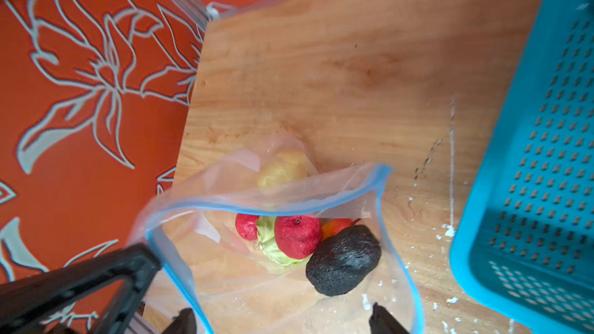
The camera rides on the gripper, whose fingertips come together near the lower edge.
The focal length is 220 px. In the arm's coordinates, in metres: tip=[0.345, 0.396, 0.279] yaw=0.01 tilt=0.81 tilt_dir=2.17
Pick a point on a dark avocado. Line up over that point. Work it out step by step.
Dark avocado: at (345, 257)
Where the gripper would land: (353, 272)
Error right in the image: about -0.006 m
Error up in the image: about 0.012 m
Image right, in the arm's axes = (cos(yaw), sin(yaw)) = (cos(0.01), sin(0.01)) = (1.000, 0.010)
Image up, in the arm's axes = (-sin(yaw), cos(yaw)) = (-0.010, 1.000)
Move = error right * image right + error up * image up = -0.006 * (1.000, 0.010) + 0.012 * (-0.010, 1.000) = (-0.006, 0.012) m
Goal = tip + move = (0.345, 0.396) + (-0.006, 0.012) = (0.339, 0.408) m
Distance to move = sqrt((-0.006)^2 + 0.012^2) = 0.013 m
Lined up before moving (within 0.02 m)? 0.013 < 0.02, so yes
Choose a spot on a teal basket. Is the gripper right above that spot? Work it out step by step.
Teal basket: at (530, 249)
Where the gripper would land: (353, 272)
Error right in the image: about 0.161 m
Error up in the image: about 0.015 m
Image right, in the arm's axes = (cos(yaw), sin(yaw)) = (cos(0.01), sin(0.01)) = (1.000, 0.010)
Image up, in the arm's axes = (-sin(yaw), cos(yaw)) = (-0.010, 1.000)
Move = error right * image right + error up * image up = 0.161 * (1.000, 0.010) + 0.015 * (-0.010, 1.000) = (0.161, 0.017) m
Goal = tip + move = (0.345, 0.396) + (0.161, 0.017) = (0.506, 0.413) m
Distance to move = sqrt(0.161^2 + 0.017^2) = 0.162 m
Lined up (within 0.02 m)? 0.162 >= 0.02, so no
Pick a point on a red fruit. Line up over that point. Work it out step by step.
Red fruit: at (297, 230)
Where the gripper would land: (353, 272)
Error right in the image: about -0.060 m
Error up in the image: about 0.038 m
Image right, in the arm's axes = (cos(yaw), sin(yaw)) = (cos(0.01), sin(0.01)) = (1.000, 0.010)
Image up, in the arm's axes = (-sin(yaw), cos(yaw)) = (-0.010, 1.000)
Move = error right * image right + error up * image up = -0.060 * (1.000, 0.010) + 0.038 * (-0.010, 1.000) = (-0.060, 0.037) m
Goal = tip + move = (0.345, 0.396) + (-0.060, 0.037) = (0.285, 0.433) m
Distance to move = sqrt((-0.060)^2 + 0.037^2) = 0.070 m
Lined up before moving (within 0.02 m)? 0.070 >= 0.02, so no
